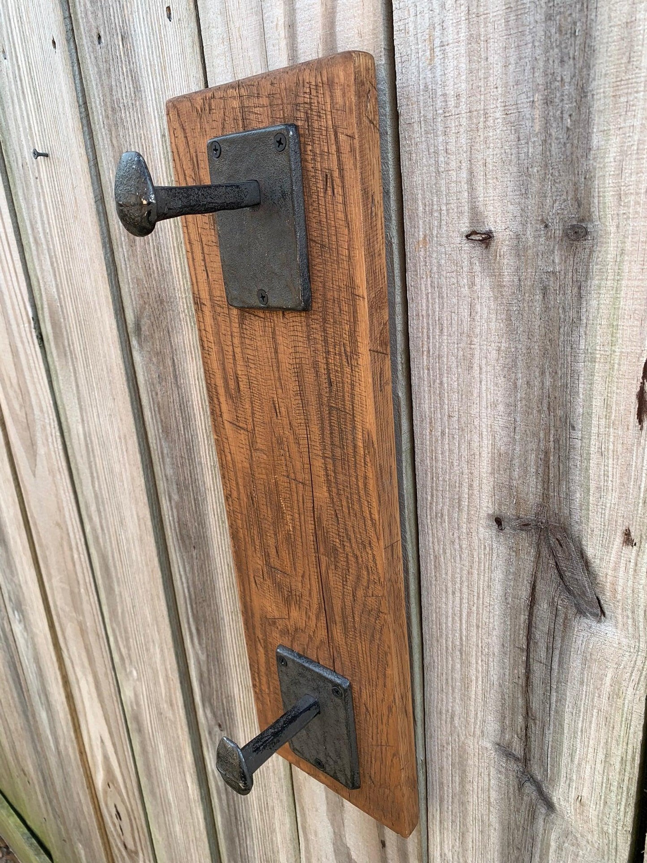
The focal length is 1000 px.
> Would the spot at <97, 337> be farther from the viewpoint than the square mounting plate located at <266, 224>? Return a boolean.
true
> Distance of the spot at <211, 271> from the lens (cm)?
I'd estimate 58.3 centimetres.
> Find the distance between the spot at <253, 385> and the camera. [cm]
It's about 58.6 centimetres away.
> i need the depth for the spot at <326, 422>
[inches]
I'd estimate 21.6 inches.
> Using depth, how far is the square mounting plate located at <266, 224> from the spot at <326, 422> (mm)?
I get 112 millimetres.
